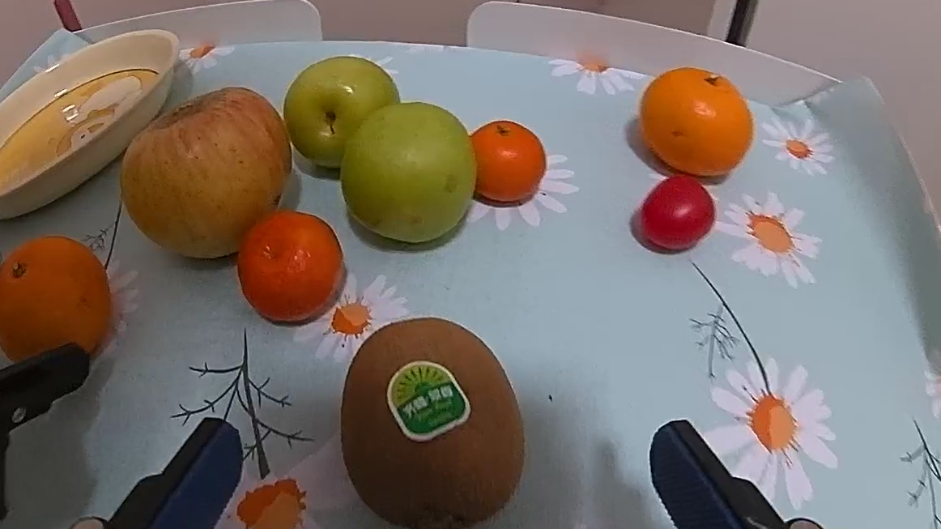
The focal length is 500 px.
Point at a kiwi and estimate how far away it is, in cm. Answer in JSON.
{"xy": [432, 422], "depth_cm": 11.5}
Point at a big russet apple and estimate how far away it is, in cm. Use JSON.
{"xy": [204, 171], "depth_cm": 15.5}
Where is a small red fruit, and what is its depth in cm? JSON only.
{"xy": [676, 211], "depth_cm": 18.4}
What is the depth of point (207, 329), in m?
0.176
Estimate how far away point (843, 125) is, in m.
0.228
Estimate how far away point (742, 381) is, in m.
0.158
